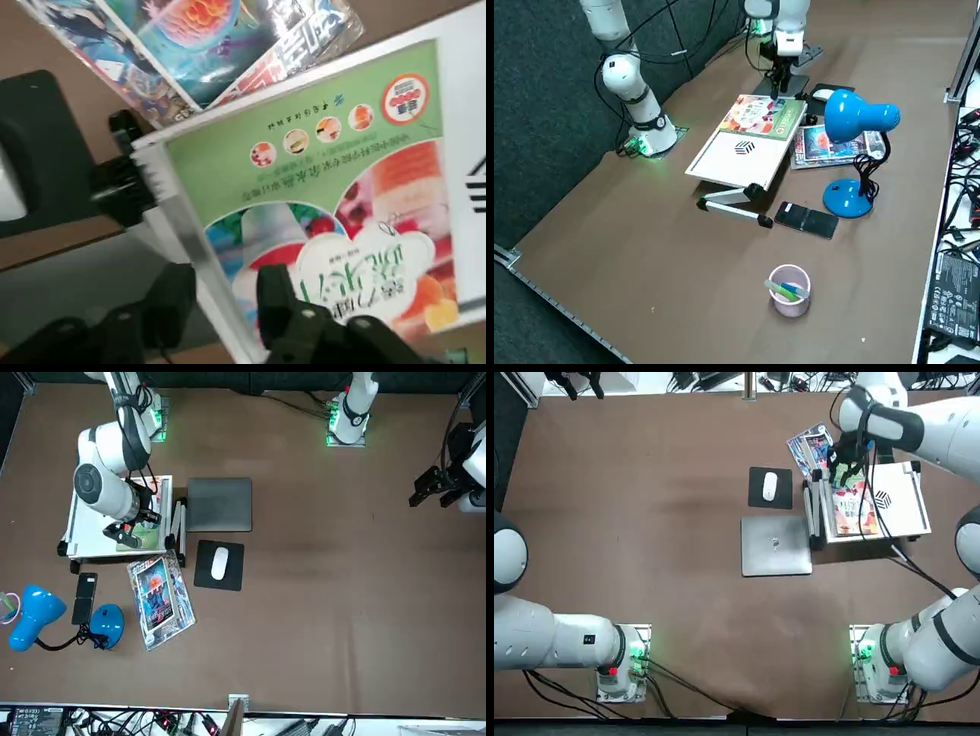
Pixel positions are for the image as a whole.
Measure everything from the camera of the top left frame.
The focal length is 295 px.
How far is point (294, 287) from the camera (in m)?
0.221
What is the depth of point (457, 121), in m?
0.203
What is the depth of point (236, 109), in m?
0.188
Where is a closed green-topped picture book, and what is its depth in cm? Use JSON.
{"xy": [304, 143], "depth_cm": 18.4}
